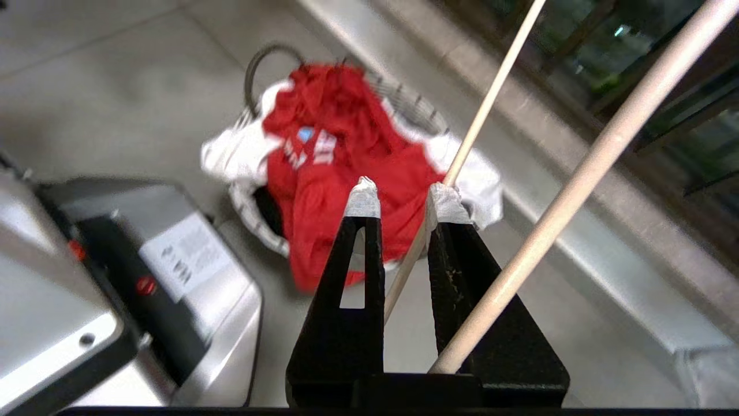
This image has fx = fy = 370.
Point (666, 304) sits 82 cm from the camera.
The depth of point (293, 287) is 81 cm.
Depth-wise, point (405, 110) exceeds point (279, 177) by 15 cm.
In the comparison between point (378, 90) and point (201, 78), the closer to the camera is point (378, 90).
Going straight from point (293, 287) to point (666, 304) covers 81 cm.
